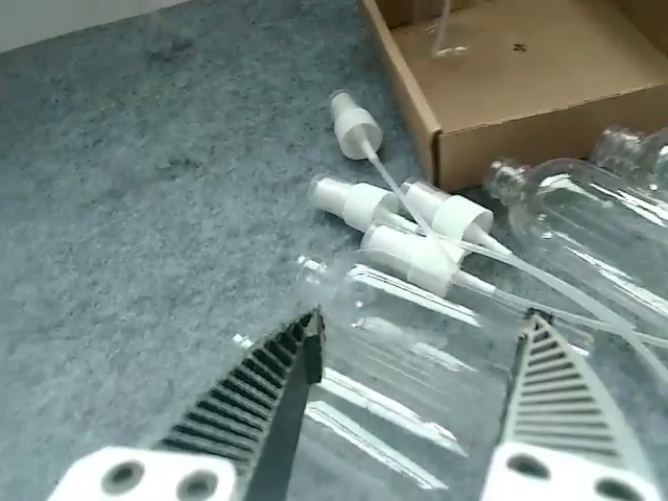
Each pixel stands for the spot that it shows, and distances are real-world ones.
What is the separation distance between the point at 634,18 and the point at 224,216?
0.26 meters

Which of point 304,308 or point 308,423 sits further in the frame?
point 304,308

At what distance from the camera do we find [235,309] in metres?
0.22

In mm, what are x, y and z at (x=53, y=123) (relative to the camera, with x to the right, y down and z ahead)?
(-197, -88, 333)

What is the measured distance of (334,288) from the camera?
218 mm

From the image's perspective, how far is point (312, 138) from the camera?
276 mm

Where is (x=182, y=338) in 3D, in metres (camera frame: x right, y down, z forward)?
(-0.070, 0.042, 0.219)

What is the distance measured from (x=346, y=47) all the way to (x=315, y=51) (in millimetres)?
21

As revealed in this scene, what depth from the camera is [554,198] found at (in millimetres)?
202

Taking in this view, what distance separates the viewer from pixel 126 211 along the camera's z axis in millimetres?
271

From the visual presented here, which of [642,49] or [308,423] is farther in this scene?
[642,49]

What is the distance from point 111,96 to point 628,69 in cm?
32.9

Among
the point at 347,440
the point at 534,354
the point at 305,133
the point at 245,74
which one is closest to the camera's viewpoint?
the point at 534,354

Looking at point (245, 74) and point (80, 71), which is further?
point (80, 71)

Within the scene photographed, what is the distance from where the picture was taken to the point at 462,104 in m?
0.26

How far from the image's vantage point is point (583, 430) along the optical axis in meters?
0.08

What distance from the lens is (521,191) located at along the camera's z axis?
0.20 m

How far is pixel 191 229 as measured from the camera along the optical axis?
254mm

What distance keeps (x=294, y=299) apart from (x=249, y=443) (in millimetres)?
133

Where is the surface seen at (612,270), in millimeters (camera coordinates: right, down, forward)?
(117, 9, 198)

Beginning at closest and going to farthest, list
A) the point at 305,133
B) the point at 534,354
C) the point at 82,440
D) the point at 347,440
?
the point at 534,354
the point at 347,440
the point at 82,440
the point at 305,133

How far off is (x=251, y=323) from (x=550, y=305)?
0.13 meters

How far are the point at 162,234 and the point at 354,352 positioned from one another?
128 mm
